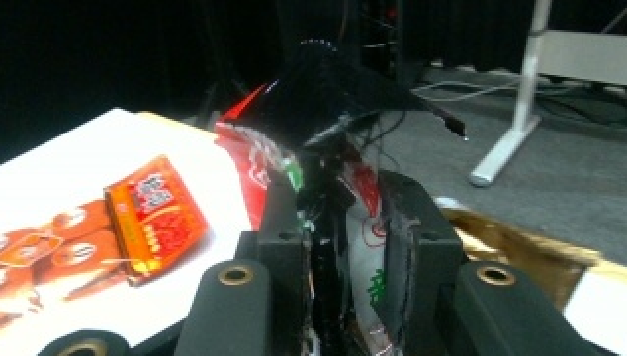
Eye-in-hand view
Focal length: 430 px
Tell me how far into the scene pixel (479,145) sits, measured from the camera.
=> ~163.8 centimeters
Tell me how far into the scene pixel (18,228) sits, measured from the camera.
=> ~44.8 centimeters
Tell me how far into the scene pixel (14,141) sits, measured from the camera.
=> ~119.0 centimeters
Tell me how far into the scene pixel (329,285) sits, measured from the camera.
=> ~8.8 centimeters
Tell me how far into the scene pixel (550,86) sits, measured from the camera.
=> ~189.2 centimeters
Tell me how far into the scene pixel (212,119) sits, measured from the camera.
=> ~172.2 centimeters
